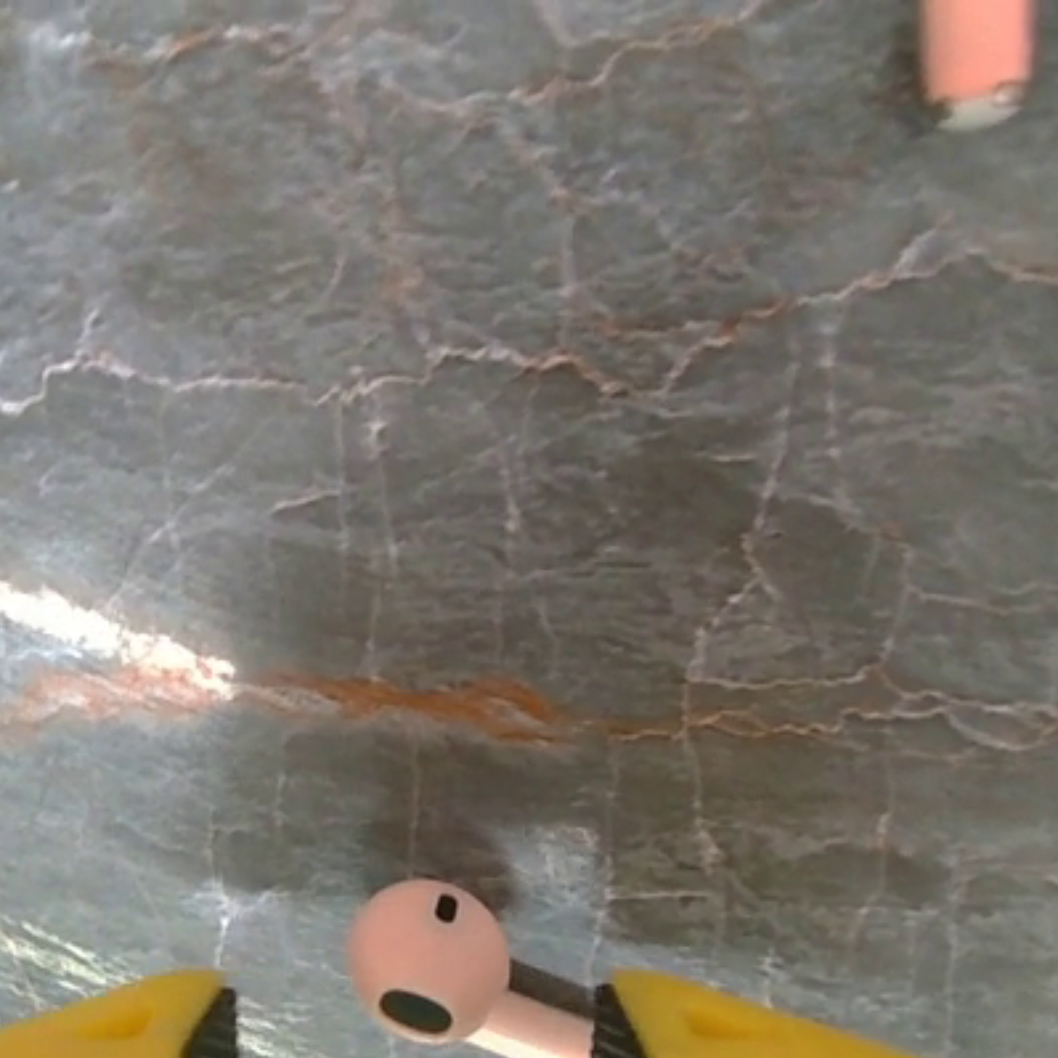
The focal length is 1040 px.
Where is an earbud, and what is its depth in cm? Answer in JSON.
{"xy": [430, 953], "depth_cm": 9.4}
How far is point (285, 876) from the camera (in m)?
0.107
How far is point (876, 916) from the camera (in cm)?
9.7
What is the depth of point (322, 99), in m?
0.081
